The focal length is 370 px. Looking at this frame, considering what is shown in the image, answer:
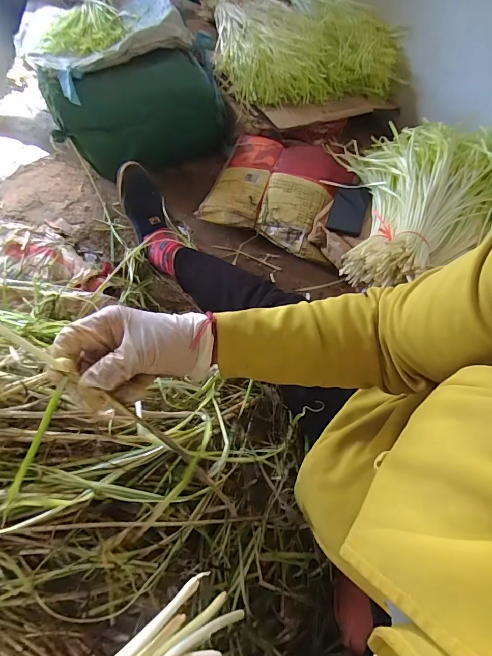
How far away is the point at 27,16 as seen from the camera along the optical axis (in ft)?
3.085

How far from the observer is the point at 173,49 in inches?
33.44

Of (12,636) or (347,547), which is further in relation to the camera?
(12,636)

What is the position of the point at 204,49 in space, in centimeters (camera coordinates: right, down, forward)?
(-9.7, -66.1, 88.7)

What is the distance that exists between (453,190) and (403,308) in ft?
1.868

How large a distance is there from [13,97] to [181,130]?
2.224 ft

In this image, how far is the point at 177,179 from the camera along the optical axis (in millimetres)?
1056

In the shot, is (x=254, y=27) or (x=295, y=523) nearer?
(x=295, y=523)

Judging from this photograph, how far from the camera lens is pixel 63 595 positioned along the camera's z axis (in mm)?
428

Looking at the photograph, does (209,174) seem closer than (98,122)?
No

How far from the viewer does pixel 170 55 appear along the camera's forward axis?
2.798 ft

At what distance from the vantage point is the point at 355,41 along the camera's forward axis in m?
1.058

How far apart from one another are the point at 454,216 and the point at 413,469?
63.3 cm

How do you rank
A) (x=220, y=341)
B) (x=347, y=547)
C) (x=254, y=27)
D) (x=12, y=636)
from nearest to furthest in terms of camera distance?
(x=347, y=547)
(x=220, y=341)
(x=12, y=636)
(x=254, y=27)

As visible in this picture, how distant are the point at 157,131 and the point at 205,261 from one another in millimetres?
462

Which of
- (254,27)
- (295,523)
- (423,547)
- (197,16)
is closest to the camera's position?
(423,547)

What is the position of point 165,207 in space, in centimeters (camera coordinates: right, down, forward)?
(-20.5, -30.9, 96.3)

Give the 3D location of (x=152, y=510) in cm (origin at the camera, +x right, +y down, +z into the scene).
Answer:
(-11.7, 23.1, 47.5)

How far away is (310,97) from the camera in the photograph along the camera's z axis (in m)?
1.023

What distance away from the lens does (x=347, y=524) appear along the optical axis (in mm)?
400

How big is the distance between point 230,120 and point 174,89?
18.6 centimetres

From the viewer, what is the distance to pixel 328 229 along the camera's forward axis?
0.813m

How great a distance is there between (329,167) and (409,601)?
3.003 feet
